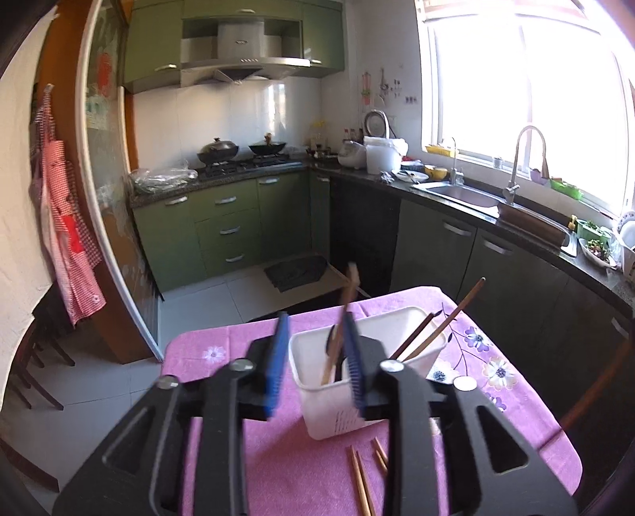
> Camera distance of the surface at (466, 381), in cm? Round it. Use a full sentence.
The camera is separated from the surface at (466, 381) by 6 centimetres.
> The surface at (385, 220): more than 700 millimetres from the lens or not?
Yes.
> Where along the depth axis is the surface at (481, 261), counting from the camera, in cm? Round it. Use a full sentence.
The camera is separated from the surface at (481, 261) by 76 centimetres.
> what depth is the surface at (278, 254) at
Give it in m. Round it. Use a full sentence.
The surface at (278, 254) appears at a camera distance of 1.93 metres.
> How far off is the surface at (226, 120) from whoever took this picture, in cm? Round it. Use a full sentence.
In this image, the depth of the surface at (226, 120) is roughly 172 centimetres.
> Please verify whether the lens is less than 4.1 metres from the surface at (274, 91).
Yes.
